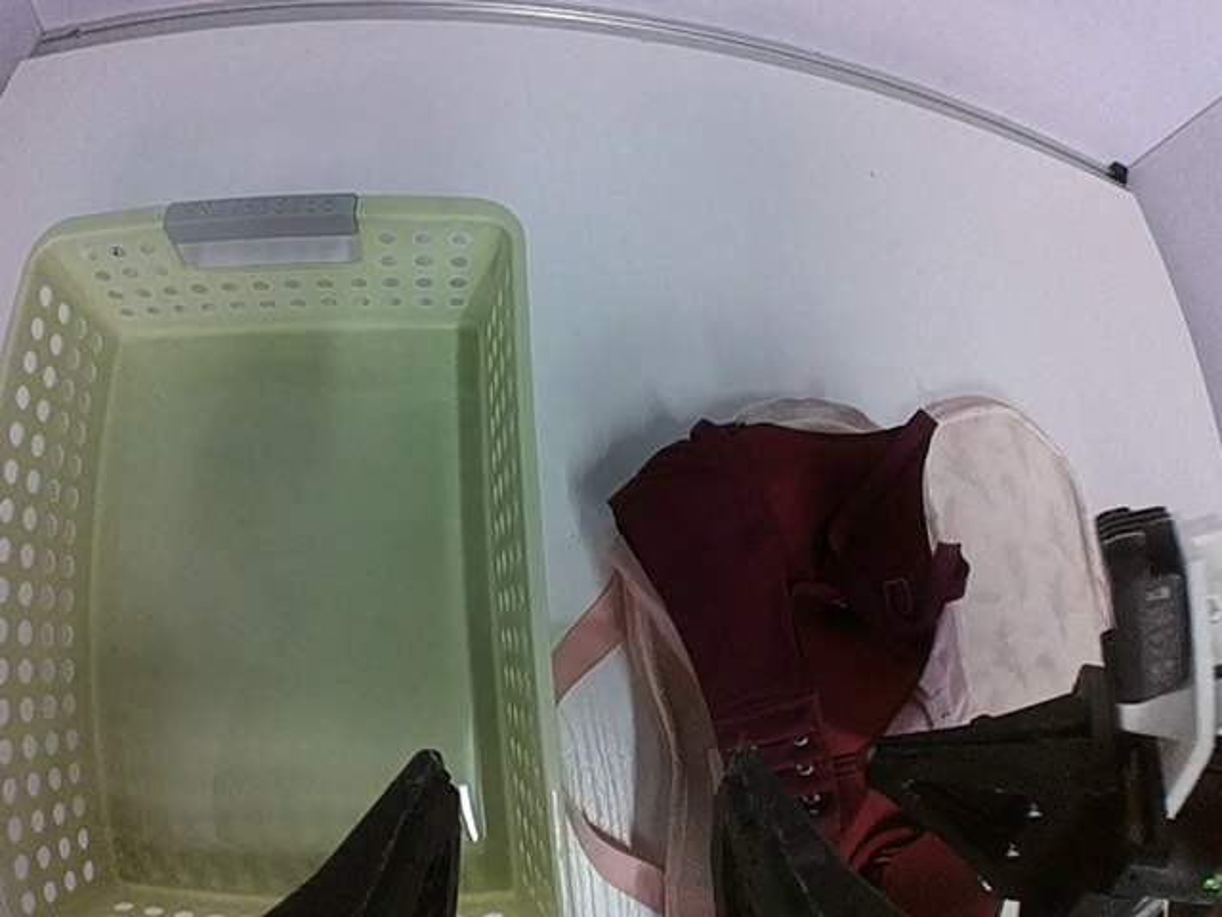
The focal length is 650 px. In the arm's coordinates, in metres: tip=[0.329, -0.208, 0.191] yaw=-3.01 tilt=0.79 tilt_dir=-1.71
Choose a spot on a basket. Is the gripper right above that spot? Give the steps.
Basket: pixel (273, 587)
Where the gripper would land: (481, 700)
Offset right in the image ≈ -0.092 m
Offset up in the image ≈ 0.042 m
Image right, in the arm's axes = (cos(yaw), sin(yaw)) = (cos(-3.01), sin(-3.01)) = (-0.991, -0.131)
Image up, in the arm's axes = (-sin(yaw), cos(yaw)) = (0.131, -0.991)
Move = offset right · image right + offset up · image up = -0.092 · (-0.991, -0.131) + 0.042 · (0.131, -0.991) = (0.097, -0.030) m
Target = tip + move = (0.329, -0.208) + (0.097, -0.030) = (0.426, -0.238) m
Distance to move = √(0.097² + (-0.030)²) = 0.102 m
Lined up (within 0.02 m)? 0.102 ≥ 0.02, so no
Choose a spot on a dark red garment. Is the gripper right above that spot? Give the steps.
Dark red garment: pixel (778, 539)
Where the gripper would land: (481, 700)
Offset right in the image ≈ 0.113 m
Offset up in the image ≈ 0.066 m
Image right, in the arm's axes = (cos(yaw), sin(yaw)) = (cos(-3.01), sin(-3.01)) = (-0.991, -0.131)
Image up, in the arm's axes = (-sin(yaw), cos(yaw)) = (0.131, -0.991)
Move = offset right · image right + offset up · image up = 0.113 · (-0.991, -0.131) + 0.066 · (0.131, -0.991) = (-0.103, -0.080) m
Target = tip + move = (0.329, -0.208) + (-0.103, -0.080) = (0.226, -0.288) m
Distance to move = √((-0.103)² + (-0.080)²) = 0.130 m
Lined up (within 0.02 m)? 0.130 ≥ 0.02, so no
